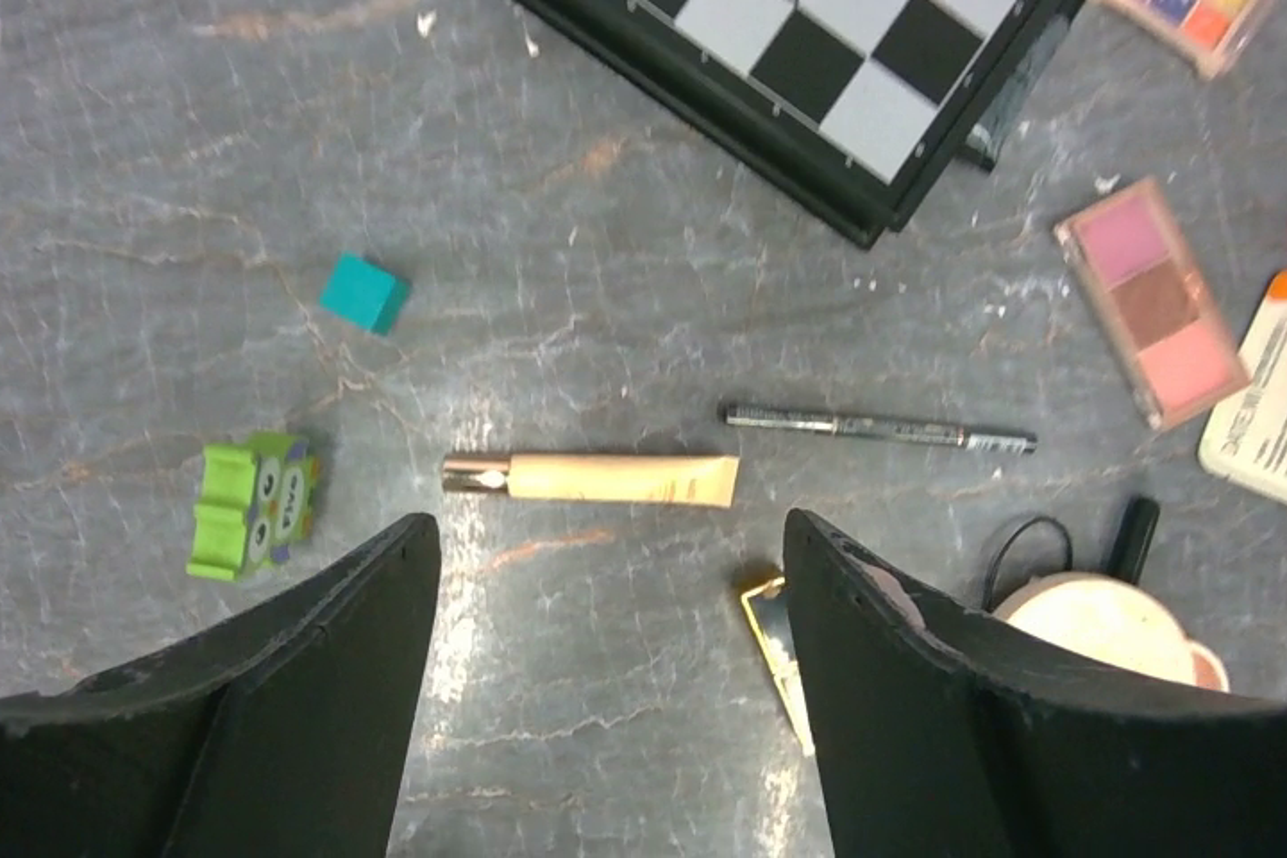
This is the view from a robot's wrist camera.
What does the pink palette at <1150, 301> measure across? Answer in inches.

2.0 inches.

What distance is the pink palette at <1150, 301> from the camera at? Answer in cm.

34.4 centimetres.

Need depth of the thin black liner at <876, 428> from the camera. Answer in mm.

342 millimetres.

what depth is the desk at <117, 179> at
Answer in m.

0.335 metres.

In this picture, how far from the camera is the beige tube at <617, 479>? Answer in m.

0.329 metres.

